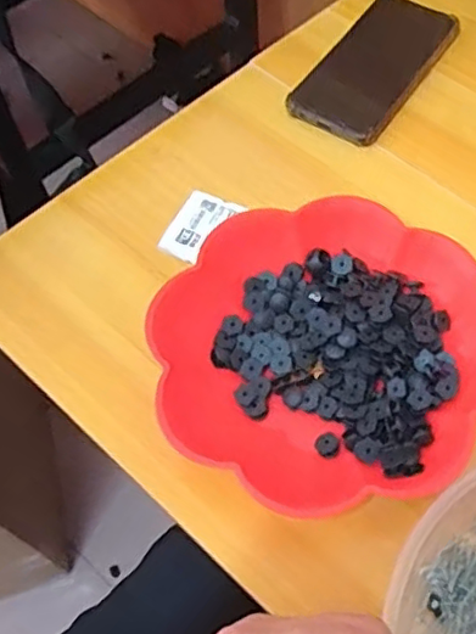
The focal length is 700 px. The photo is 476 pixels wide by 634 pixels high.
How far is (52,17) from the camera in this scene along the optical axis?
137.6cm

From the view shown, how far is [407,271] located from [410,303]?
1.04 inches

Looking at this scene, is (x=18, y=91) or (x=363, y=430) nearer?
(x=363, y=430)

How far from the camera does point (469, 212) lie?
19.53 inches

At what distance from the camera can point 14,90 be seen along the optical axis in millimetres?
797

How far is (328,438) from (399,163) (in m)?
0.235

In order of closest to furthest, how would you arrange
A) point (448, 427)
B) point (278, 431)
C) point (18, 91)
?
point (448, 427) → point (278, 431) → point (18, 91)

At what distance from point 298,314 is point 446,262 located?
9.8 cm

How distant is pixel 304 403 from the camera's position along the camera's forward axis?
0.416 m

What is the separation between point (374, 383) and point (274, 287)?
93 mm

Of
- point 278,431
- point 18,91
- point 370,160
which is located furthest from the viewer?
point 18,91

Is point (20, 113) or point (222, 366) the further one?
point (20, 113)

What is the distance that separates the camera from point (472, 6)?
618 millimetres

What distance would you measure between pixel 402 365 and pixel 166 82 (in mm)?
639

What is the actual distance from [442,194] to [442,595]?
0.288m

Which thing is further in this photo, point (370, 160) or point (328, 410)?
point (370, 160)

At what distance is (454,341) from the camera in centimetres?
41.4

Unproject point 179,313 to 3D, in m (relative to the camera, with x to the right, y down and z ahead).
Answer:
(-0.034, -0.001, 0.429)

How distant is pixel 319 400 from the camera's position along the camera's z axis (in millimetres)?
414

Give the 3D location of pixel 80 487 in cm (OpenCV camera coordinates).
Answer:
(-19.0, 21.1, 88.0)

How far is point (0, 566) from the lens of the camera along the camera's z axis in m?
0.812

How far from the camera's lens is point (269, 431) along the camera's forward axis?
0.417 metres

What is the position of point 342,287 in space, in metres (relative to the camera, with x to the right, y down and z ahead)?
(0.067, -0.018, 0.439)
